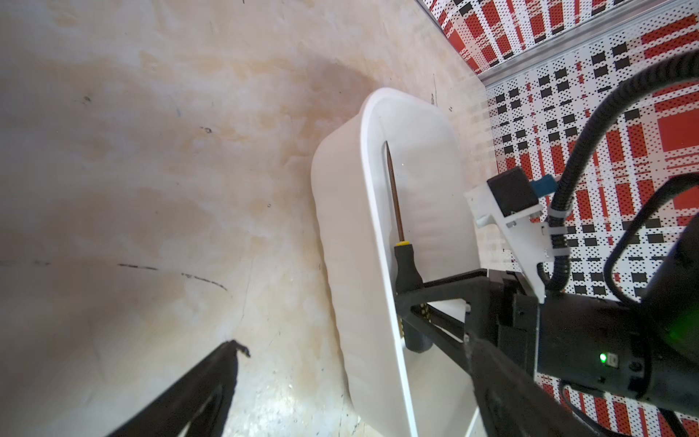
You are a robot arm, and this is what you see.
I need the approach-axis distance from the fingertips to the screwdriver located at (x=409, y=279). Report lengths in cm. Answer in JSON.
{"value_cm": 11.6}
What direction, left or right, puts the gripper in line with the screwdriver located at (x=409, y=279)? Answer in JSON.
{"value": "right"}
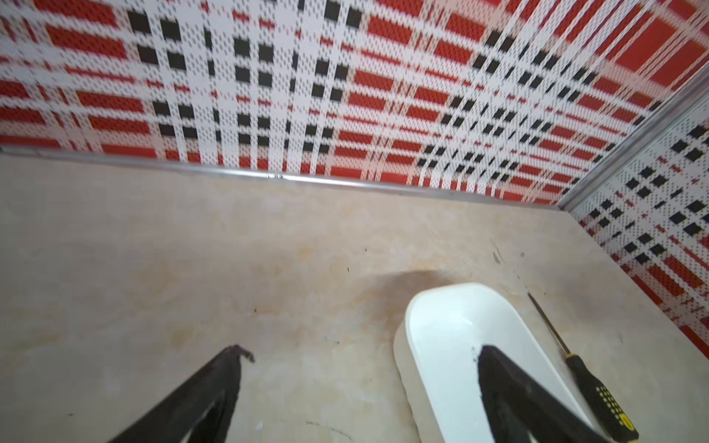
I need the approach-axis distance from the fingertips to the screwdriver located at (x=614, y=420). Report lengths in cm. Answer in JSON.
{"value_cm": 9.6}
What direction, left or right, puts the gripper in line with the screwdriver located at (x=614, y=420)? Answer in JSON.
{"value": "right"}
